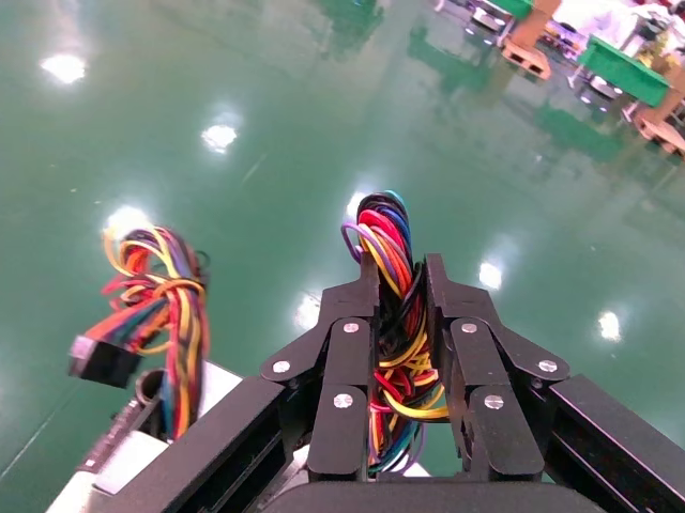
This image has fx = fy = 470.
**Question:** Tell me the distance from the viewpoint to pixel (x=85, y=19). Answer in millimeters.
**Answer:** 2154 millimeters.

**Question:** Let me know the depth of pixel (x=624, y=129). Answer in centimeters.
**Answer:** 431.9 centimeters.

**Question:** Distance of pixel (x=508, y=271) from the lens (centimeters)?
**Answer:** 206.8 centimeters.

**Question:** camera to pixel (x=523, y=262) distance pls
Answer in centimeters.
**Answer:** 216.3 centimeters.

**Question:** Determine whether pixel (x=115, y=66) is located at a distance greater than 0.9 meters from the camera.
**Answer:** Yes.

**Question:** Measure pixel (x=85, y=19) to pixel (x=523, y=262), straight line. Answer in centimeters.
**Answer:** 228.4 centimeters.

